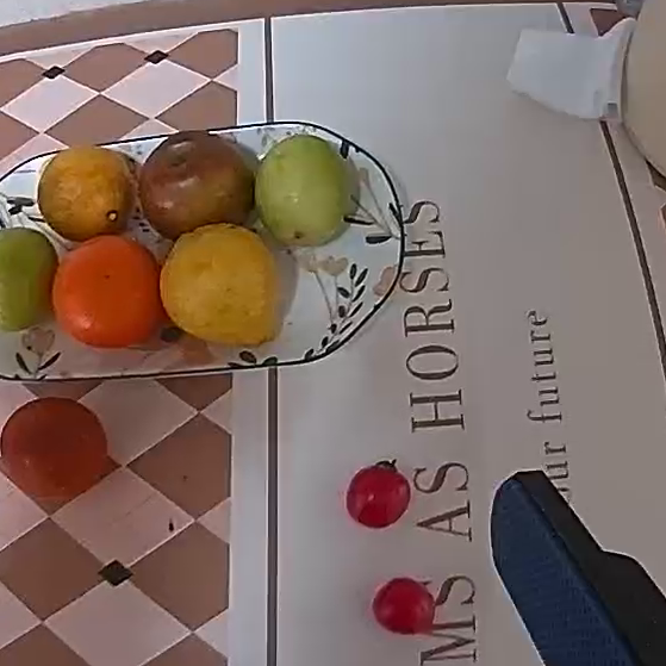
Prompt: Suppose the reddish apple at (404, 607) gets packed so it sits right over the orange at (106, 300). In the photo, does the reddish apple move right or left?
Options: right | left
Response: left

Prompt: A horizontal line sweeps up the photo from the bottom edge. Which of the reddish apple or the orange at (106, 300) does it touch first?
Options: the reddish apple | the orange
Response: the reddish apple

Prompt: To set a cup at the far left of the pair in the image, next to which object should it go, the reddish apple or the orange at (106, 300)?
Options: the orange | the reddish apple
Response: the orange

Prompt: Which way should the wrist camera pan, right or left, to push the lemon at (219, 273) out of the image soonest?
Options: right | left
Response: right

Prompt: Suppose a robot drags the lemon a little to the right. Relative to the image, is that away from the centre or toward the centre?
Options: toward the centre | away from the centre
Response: toward the centre

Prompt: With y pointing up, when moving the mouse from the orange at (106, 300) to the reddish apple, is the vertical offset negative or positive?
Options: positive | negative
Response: negative

